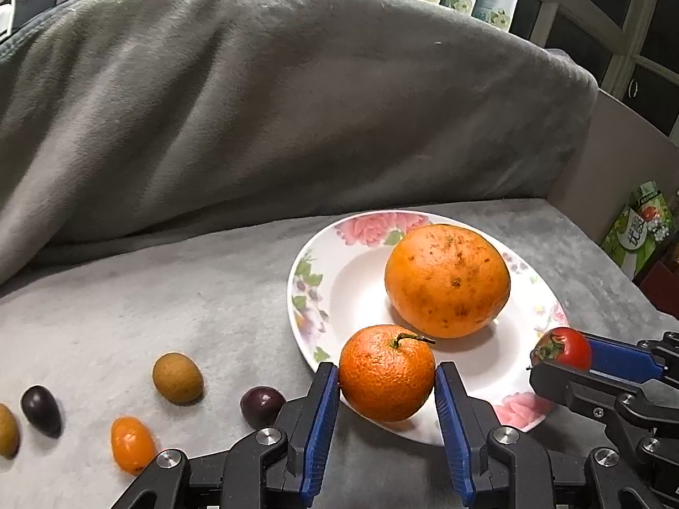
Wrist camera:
If the photo were rotated 360 degrees, which side would the larger orange at [447, 279] end up on, left or right?
Right.
If the larger orange at [447, 279] were pushed sideways toward the image's middle, would it go right or left?
Left.
If y coordinates were measured upward from the bottom edge of the photo, which of the larger orange at [447, 279] or the small orange fruit at [386, 365] would have the smaller y?
The small orange fruit.
